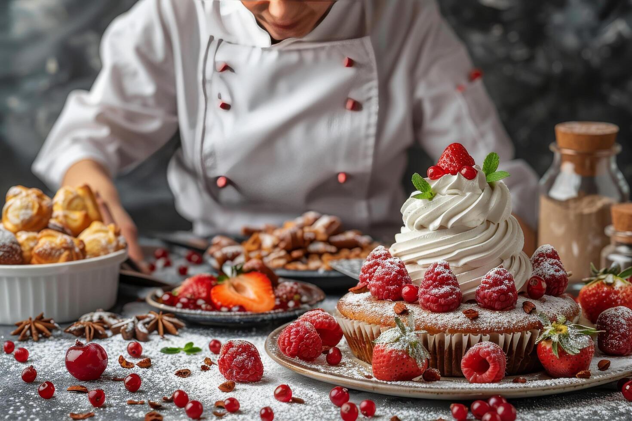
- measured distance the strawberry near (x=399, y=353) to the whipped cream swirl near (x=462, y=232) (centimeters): 10
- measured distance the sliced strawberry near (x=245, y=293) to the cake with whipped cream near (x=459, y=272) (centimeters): 18
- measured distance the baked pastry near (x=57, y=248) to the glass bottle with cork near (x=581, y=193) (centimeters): 43
